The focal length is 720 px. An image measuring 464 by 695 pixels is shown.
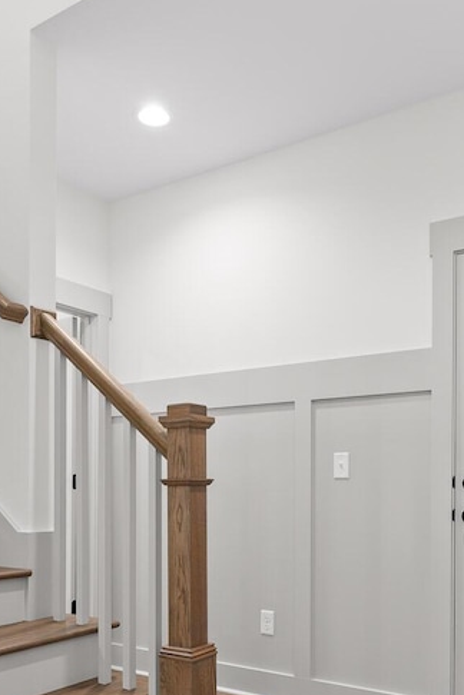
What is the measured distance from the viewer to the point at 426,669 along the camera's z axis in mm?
2638

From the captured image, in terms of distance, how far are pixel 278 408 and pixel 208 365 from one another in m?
0.48

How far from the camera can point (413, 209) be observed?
303 cm

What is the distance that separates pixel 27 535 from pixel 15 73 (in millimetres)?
1573

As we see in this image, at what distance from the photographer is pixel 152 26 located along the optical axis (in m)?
2.65

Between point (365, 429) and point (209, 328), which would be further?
point (209, 328)

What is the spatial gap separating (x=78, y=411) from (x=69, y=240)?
163 centimetres

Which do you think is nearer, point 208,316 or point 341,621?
point 341,621

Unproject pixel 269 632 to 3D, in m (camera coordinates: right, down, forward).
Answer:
(0.17, 1.28, 3.06)

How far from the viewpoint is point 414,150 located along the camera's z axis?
3064 mm

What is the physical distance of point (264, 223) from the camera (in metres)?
3.44

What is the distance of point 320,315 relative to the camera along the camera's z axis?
3193 millimetres

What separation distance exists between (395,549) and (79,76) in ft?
7.16

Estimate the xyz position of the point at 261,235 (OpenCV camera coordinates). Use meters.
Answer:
(0.14, -0.49, 3.44)

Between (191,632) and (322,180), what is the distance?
2086mm

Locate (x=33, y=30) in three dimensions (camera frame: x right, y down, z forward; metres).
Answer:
(-0.66, -1.03, 2.66)

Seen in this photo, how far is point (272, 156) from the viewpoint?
3.48m

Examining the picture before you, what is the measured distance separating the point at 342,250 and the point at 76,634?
6.29 feet

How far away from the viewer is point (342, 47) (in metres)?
2.75

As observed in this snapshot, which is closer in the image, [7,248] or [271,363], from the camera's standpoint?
[7,248]

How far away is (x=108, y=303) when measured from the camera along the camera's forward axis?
3931 millimetres
